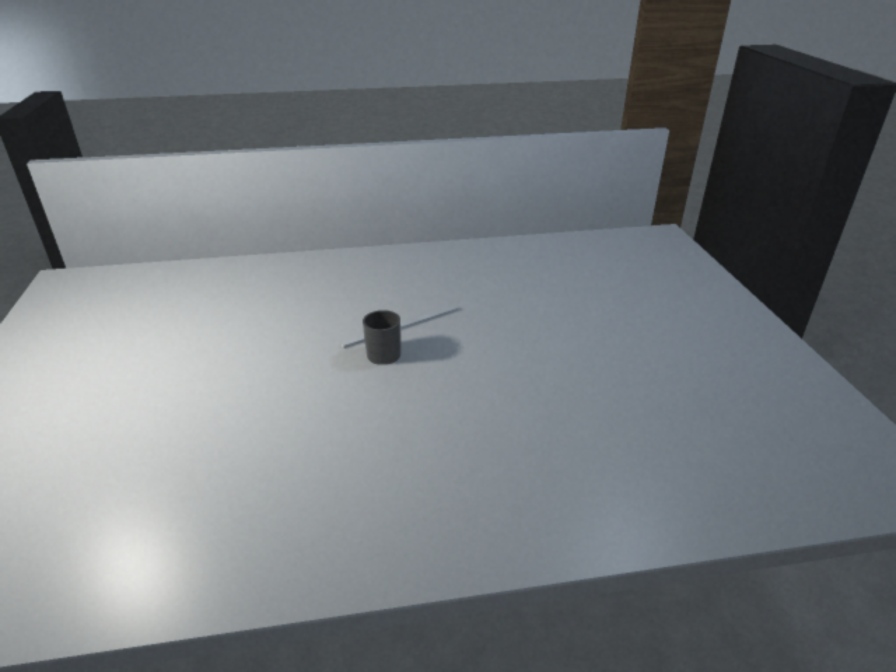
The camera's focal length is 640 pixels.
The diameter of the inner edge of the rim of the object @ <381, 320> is 5.1 cm.
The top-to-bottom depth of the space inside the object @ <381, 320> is 6.2 cm.
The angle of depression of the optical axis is 34 degrees.
